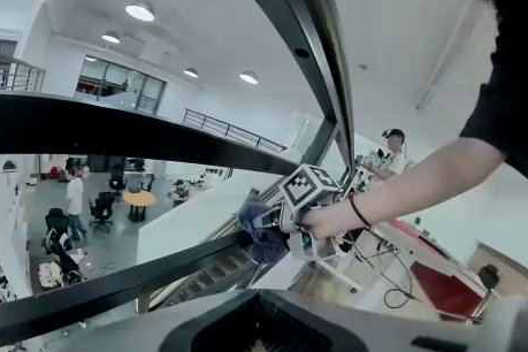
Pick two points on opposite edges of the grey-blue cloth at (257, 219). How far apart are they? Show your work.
True span ≈ 15.9 cm
Endpoints: (248, 196), (274, 260)
Apparent span = √((274 − 248)² + (260 − 196)²) = 69 px
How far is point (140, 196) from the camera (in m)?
4.96
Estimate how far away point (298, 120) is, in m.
5.43
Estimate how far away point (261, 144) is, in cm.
609.0
